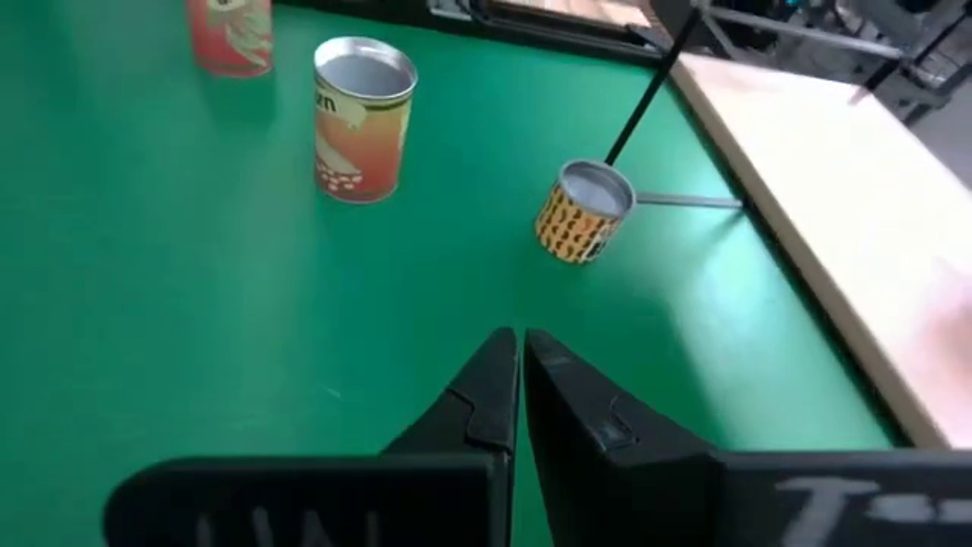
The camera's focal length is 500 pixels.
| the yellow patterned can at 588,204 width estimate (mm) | 58 |
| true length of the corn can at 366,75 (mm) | 118 |
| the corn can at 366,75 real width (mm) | 64 |
